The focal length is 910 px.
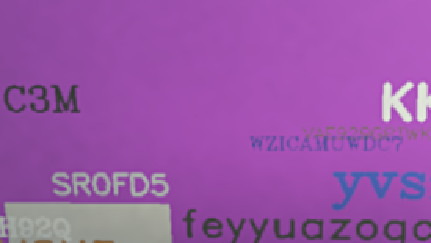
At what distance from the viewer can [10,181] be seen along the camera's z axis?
0.126m

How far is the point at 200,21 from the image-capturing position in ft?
0.379

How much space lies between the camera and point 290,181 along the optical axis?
12.2 centimetres

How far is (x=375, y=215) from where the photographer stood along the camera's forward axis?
122mm

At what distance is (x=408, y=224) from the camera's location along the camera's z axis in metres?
0.122

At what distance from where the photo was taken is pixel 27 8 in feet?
0.385

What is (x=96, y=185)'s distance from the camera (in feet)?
0.411
